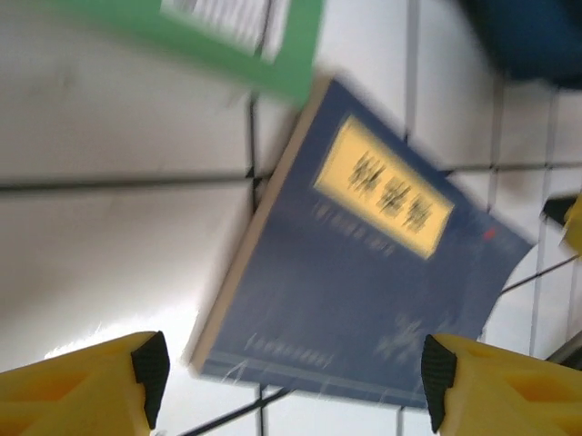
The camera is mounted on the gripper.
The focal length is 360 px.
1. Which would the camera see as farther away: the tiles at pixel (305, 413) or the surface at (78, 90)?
The tiles at pixel (305, 413)
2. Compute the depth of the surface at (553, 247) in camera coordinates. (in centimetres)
34.4 cm
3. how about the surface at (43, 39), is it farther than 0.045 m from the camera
Yes
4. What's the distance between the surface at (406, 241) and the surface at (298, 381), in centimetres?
8.7 cm
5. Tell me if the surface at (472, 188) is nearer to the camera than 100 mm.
No
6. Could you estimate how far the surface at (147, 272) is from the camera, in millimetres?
125 mm
